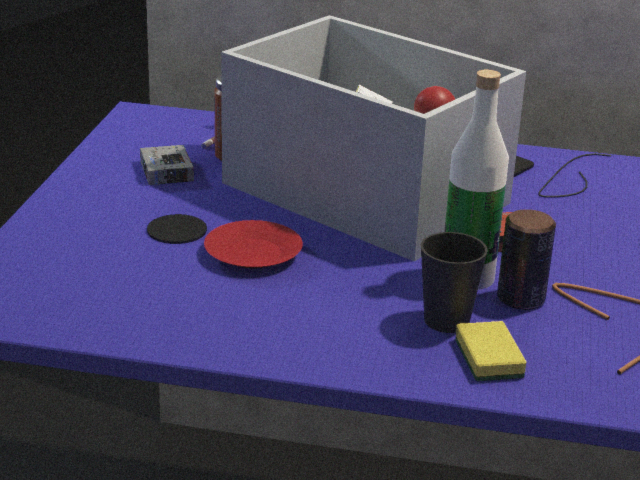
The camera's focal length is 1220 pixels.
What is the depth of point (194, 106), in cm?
244.7
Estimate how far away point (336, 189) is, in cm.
179.3
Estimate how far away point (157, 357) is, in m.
1.502
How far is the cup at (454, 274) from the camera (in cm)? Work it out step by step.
Actual size ~ 13.0 cm
Edges: (454, 232), (454, 332)
Size in pixels = 332 - 232 = 100 px
Distance = focal length * actual size / size in pixels = 1220 * 13.0 / 100 = 158.6 cm
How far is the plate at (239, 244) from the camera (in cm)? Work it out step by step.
Actual size ~ 13.8 cm
Edges: (204, 244), (301, 244)
Size in pixels = 301 - 204 = 97 px
Distance = focal length * actual size / size in pixels = 1220 * 13.8 / 97 = 173.6 cm
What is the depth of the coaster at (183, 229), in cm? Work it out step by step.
Actual size ~ 8.7 cm
Edges: (147, 229), (206, 229)
Size in pixels = 206 - 147 = 59 px
Distance = focal length * actual size / size in pixels = 1220 * 8.7 / 59 = 179.9 cm
